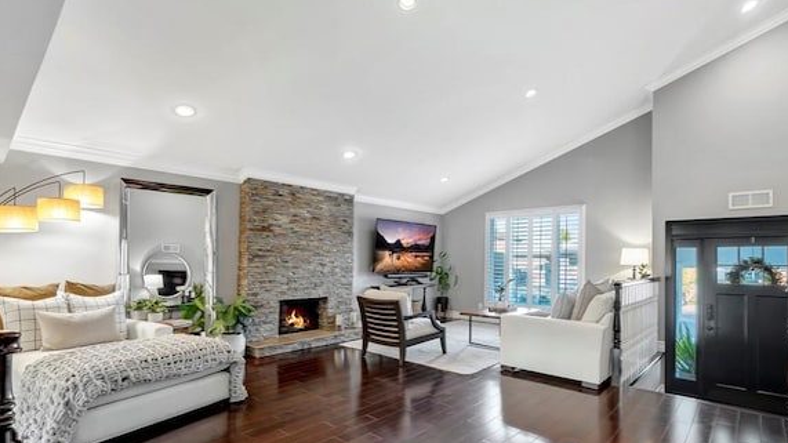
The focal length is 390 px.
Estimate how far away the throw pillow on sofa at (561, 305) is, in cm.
439.1
